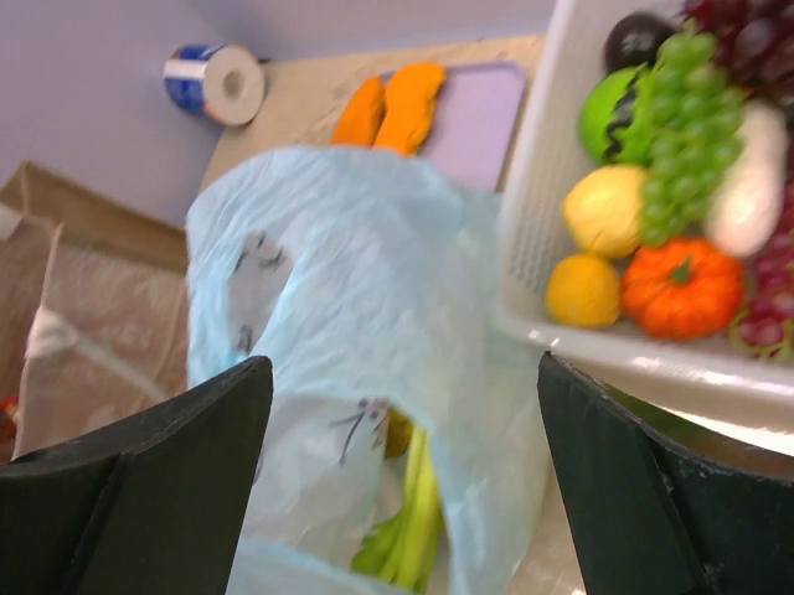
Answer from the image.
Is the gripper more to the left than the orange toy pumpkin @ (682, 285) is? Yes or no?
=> yes
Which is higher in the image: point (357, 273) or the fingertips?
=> point (357, 273)
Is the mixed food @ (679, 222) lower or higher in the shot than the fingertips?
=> higher
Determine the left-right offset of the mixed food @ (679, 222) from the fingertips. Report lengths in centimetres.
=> 19.4 centimetres to the right
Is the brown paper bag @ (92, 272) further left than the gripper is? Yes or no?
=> yes
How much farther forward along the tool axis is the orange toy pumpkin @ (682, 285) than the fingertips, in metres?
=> 0.146 metres
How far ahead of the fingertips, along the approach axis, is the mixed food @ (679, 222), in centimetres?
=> 18.3 centimetres
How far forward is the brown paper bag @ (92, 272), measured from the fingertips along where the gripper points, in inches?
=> 7.3 inches
